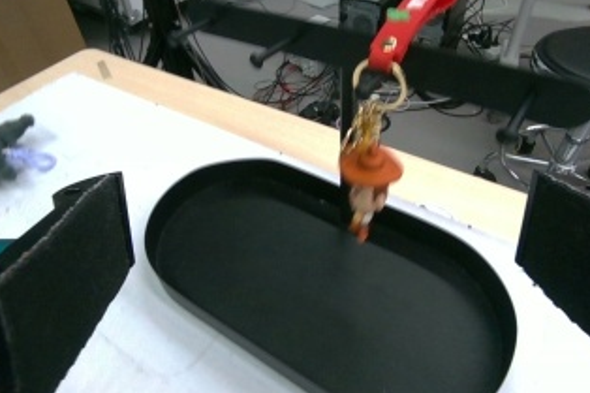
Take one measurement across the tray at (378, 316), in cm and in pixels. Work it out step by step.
Real size ≈ 29.1 cm
Edges: (151, 218), (510, 364)
Apparent size = √((510 − 151)² + (364 − 218)²) = 388 px
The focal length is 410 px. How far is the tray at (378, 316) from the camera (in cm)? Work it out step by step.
Distance = focal length × real size ÷ apparent size = 410 × 29.1 ÷ 388 = 30.8 cm
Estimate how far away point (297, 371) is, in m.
0.256
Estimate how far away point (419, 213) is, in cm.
37.5
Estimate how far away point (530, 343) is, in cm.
28.2
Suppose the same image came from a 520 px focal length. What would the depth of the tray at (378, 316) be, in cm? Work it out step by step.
Distance = focal length × real size ÷ apparent size = 520 × 29.1 ÷ 388 = 39.0 cm
